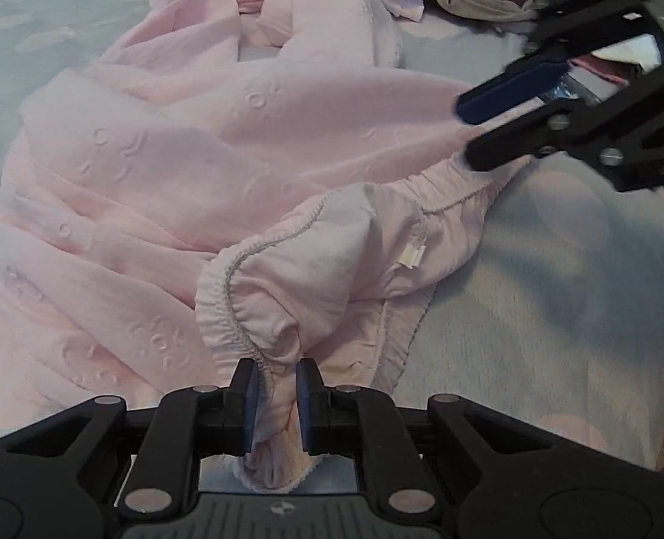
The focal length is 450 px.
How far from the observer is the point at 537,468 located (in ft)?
0.21

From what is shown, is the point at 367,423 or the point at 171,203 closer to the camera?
the point at 367,423

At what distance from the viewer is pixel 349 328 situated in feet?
0.61

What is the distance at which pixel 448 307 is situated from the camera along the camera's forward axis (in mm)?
220

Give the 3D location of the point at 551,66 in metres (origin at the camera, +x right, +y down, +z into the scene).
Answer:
(0.098, -0.086, 0.164)

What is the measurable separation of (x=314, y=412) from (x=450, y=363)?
4.37 inches

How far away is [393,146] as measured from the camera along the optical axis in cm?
22.1

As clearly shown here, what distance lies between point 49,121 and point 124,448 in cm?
15.6

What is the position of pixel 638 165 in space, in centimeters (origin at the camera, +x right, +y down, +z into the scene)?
(10.7, -3.5, 12.6)

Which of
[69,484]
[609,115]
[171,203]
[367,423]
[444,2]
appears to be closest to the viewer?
[69,484]

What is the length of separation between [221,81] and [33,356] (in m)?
0.15

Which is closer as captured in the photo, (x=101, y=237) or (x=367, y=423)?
(x=367, y=423)

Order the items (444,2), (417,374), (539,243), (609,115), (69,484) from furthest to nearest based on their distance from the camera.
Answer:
(444,2) → (539,243) → (417,374) → (609,115) → (69,484)

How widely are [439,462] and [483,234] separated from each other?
0.632 ft

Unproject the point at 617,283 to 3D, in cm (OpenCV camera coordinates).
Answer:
(18.4, 1.0, 24.5)

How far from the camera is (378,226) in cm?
17.5

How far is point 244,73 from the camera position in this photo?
0.659 ft

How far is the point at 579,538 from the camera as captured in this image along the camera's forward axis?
47mm

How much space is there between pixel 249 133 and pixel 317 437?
141mm

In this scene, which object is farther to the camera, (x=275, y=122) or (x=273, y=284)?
(x=275, y=122)

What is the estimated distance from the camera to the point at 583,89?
391 mm

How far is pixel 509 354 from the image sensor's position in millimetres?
207

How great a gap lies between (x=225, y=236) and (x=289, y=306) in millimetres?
40
